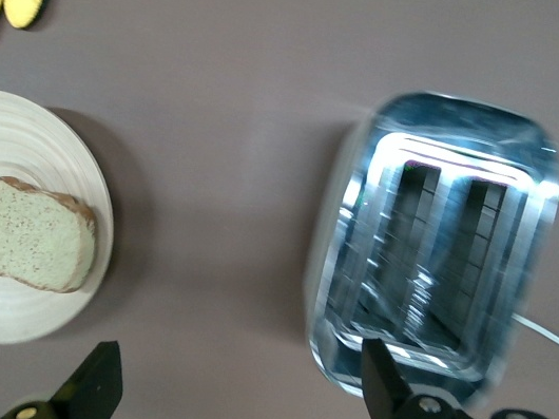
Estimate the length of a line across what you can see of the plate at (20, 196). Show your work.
Actual size ≈ 28.7 cm
Endpoints: (20, 97), (20, 341)
Size in the image = 341 - 97 = 244 px
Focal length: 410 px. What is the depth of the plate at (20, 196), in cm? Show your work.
Depth = focal length × actual size / size in the image = 410 × 28.7 / 244 = 48.2 cm
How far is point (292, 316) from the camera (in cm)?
50.2
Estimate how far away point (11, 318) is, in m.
0.49
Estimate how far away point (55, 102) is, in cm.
50.9
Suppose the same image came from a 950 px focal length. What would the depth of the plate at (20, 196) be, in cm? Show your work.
Depth = focal length × actual size / size in the image = 950 × 28.7 / 244 = 111.7 cm
